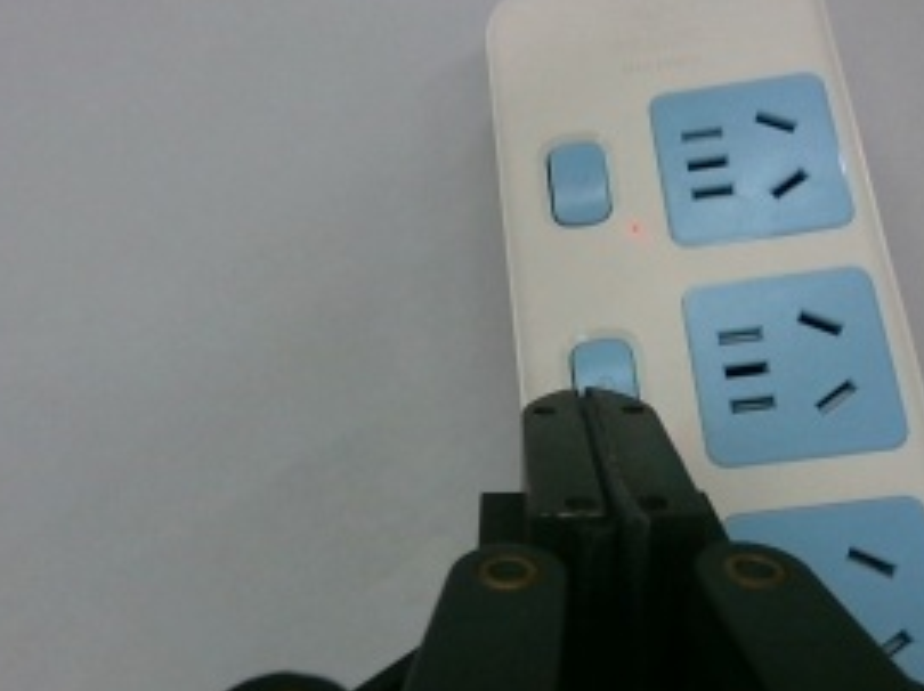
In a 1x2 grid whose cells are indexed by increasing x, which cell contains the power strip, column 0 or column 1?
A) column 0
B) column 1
B
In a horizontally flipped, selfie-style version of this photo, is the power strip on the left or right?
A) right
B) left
B
